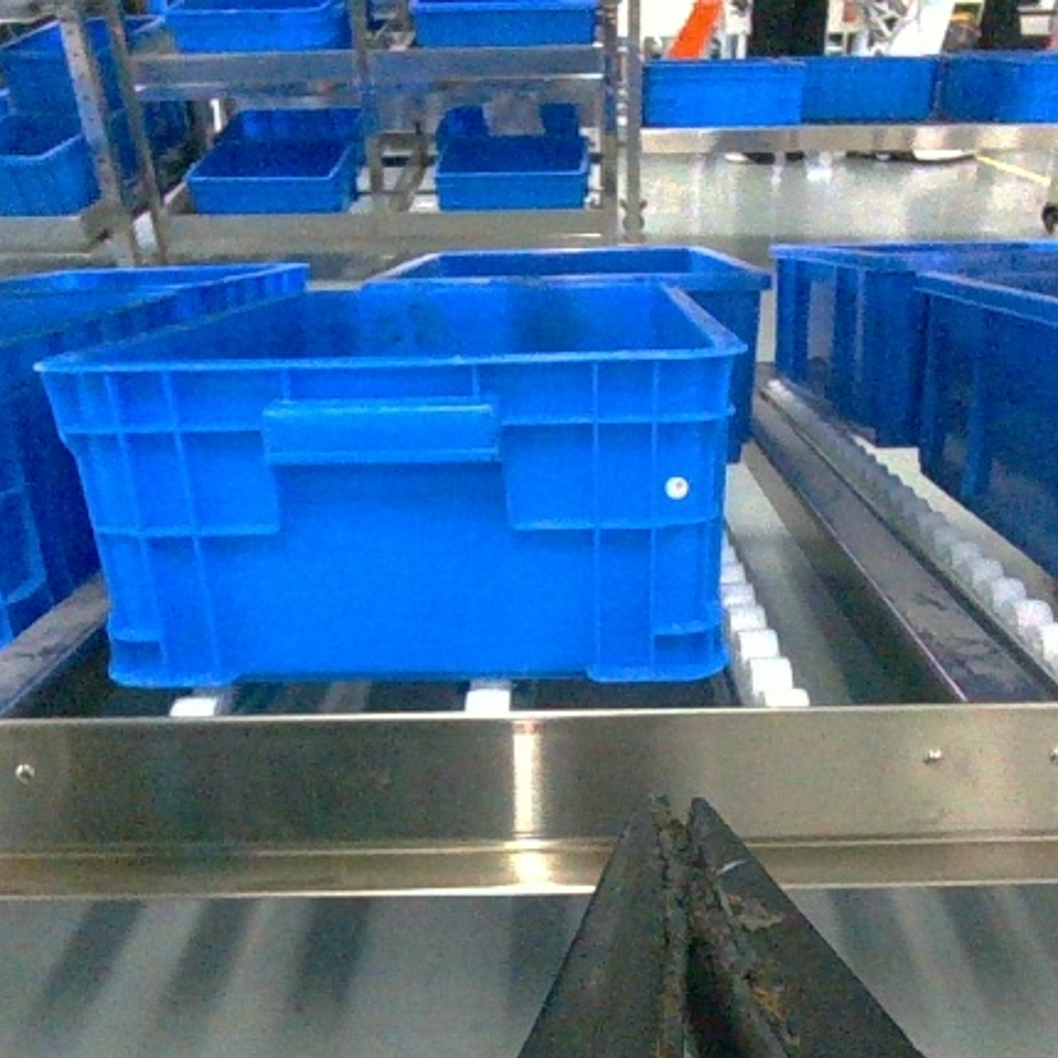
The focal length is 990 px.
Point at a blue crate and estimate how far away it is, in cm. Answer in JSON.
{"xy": [449, 481], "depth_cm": 44.7}
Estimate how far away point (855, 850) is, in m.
0.470
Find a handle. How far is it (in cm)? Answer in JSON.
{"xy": [308, 431], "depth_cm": 42.7}
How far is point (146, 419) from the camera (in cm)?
43.9
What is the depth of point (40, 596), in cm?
55.3
